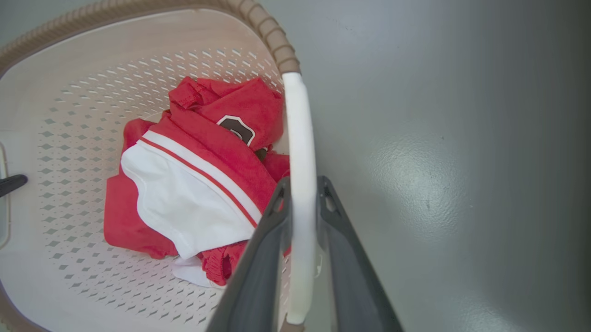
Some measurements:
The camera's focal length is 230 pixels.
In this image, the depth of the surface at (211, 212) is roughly 18.2cm.
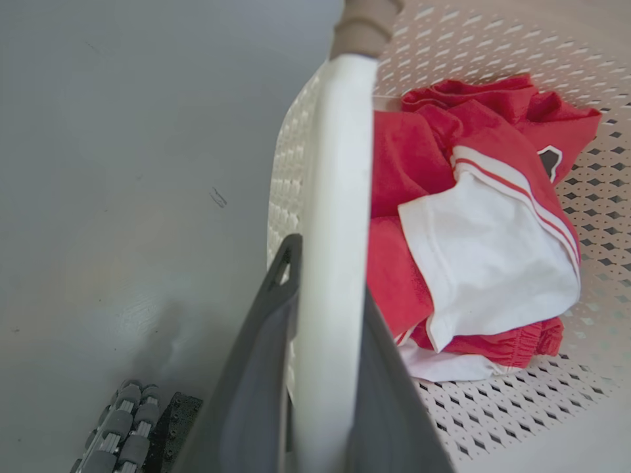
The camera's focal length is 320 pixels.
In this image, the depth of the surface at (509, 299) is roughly 17.9cm.
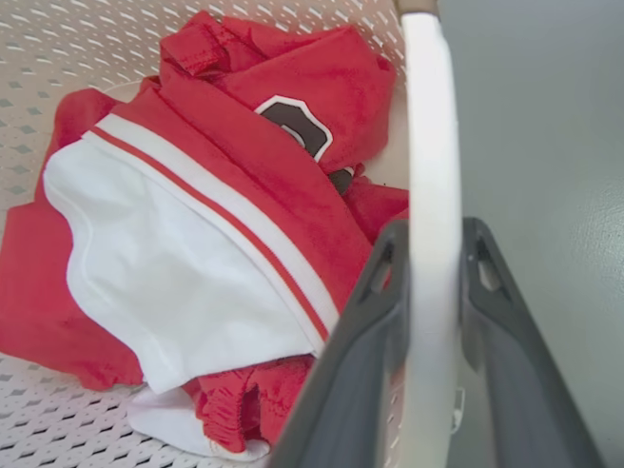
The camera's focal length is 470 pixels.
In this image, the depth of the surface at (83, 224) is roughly 21.7cm.
